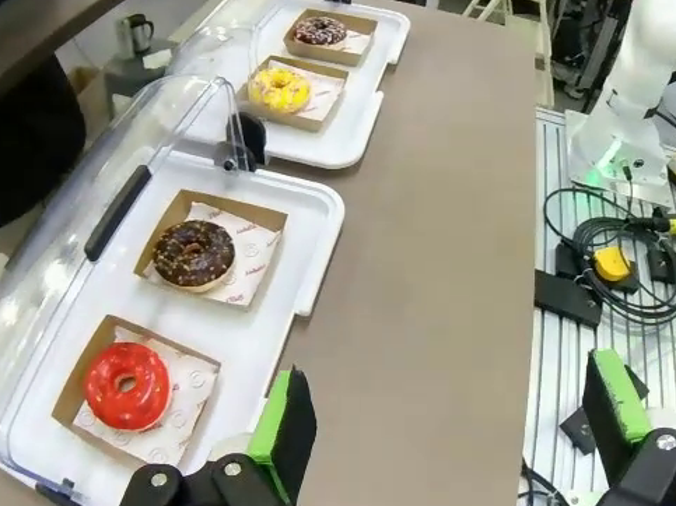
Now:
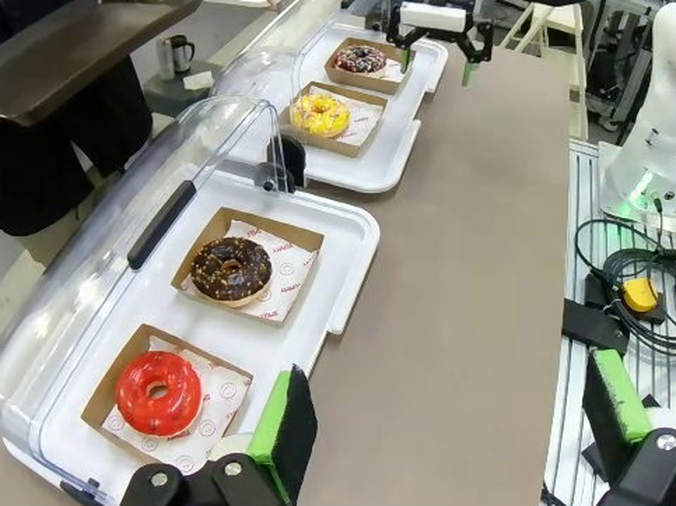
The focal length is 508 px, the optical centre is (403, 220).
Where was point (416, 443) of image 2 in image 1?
[391, 425]
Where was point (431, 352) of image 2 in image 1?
[402, 331]
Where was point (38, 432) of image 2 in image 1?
[6, 436]
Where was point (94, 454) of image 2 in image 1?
[67, 453]
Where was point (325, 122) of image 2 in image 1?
[285, 97]
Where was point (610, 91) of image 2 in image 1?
[576, 59]
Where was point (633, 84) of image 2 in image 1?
[598, 52]
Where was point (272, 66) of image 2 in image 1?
[228, 41]
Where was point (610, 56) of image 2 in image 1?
[576, 24]
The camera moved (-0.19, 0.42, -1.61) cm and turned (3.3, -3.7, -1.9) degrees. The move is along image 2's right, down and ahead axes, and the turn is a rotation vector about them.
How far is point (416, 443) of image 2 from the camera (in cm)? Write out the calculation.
In image 1: (391, 425)
Lens distortion: too large to triangulate
Estimated depth ≈ 47.8 cm
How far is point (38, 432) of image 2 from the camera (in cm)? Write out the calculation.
In image 1: (6, 436)
Lens distortion: too large to triangulate
Estimated depth ≈ 27.4 cm
